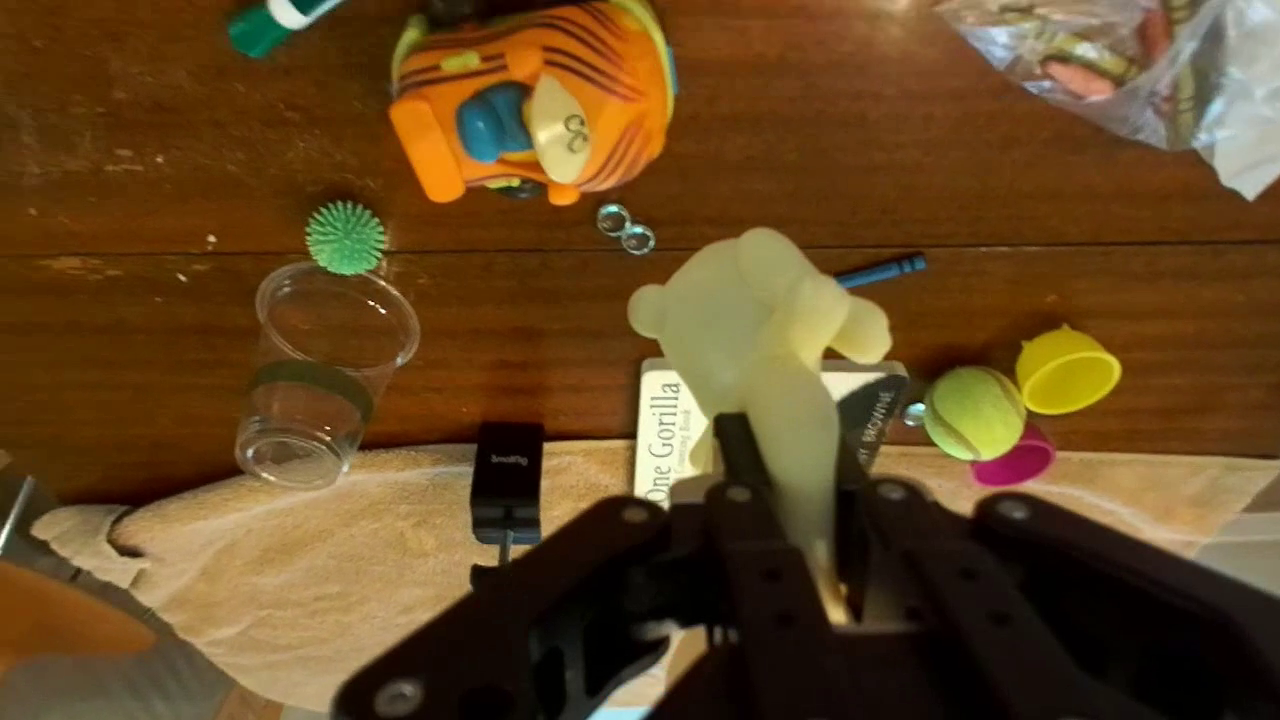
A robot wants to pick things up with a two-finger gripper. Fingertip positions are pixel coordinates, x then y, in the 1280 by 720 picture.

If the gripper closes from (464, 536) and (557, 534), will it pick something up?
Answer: No

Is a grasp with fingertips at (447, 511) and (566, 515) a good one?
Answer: Yes

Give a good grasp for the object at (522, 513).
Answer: [[458, 508], [555, 508]]

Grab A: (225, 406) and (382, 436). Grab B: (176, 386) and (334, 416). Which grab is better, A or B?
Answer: A

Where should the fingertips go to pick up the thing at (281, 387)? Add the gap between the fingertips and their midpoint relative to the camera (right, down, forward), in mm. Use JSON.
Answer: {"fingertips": [[224, 393], [382, 437]], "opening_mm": 83, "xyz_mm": [-186, 28, 404]}

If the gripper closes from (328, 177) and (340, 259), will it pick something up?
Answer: Yes

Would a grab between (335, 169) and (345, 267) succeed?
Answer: Yes

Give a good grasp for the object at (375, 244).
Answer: [[276, 219], [424, 217]]

